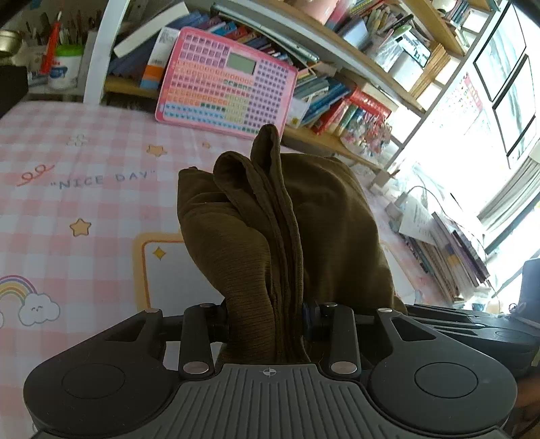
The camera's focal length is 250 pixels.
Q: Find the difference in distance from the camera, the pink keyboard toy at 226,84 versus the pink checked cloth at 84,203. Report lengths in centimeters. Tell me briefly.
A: That's about 23.8 cm.
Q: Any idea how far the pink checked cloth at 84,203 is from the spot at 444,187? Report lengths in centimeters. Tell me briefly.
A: My estimate is 218.2 cm.
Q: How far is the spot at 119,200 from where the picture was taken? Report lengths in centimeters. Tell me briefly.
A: Somewhere near 27.3 cm.
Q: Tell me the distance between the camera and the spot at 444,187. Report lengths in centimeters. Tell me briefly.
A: 166.0 cm or so.
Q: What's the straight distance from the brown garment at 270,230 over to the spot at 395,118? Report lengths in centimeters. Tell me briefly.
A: The distance is about 94.3 cm.
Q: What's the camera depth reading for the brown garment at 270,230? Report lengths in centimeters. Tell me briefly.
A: That's 13.7 cm.
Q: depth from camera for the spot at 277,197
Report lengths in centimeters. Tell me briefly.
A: Around 14.6 cm.
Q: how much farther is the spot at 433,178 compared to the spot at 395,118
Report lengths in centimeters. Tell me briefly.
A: My estimate is 69.8 cm.
